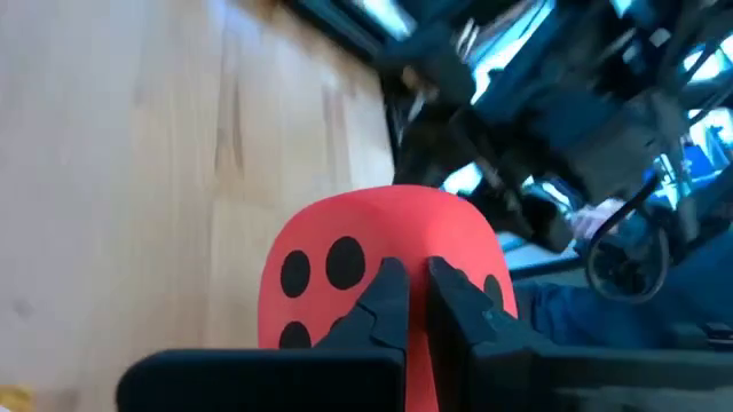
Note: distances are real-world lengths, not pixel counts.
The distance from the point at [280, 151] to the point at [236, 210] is 0.060 m.
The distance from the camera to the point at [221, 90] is 0.232 m.
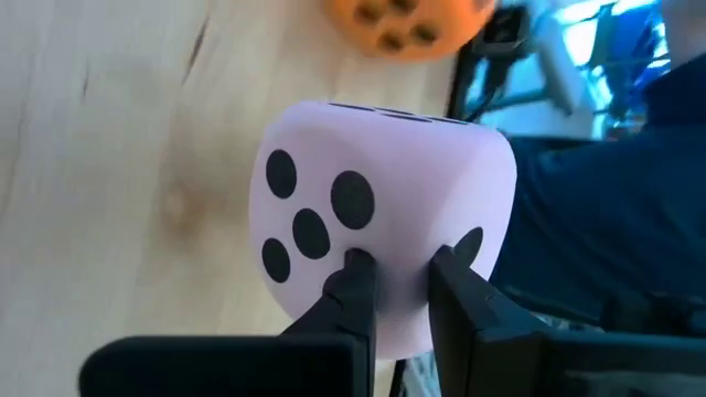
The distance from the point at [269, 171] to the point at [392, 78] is 0.193 m.
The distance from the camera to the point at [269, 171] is 0.124 m.
